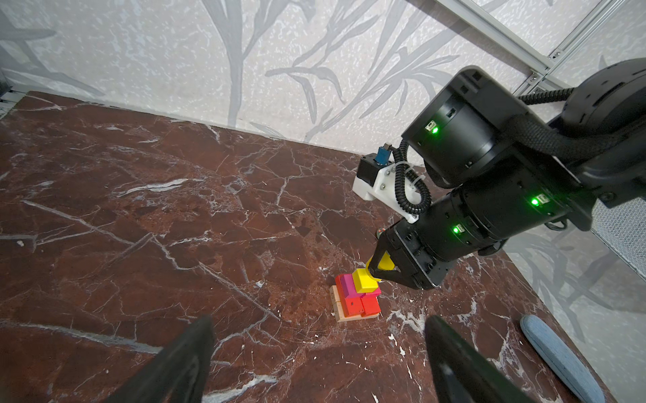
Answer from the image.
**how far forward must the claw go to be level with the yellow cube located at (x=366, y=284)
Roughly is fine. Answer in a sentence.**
The along-axis distance from the fingertips to the yellow cube located at (x=366, y=284) works out to 0.19 m.

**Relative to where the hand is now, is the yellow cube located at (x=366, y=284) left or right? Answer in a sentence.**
To bring the tool in line with the yellow cube located at (x=366, y=284), nudge it right.

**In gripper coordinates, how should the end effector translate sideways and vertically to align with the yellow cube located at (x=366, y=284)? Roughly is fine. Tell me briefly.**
You'd move 0.07 m to the right and 0.17 m down.

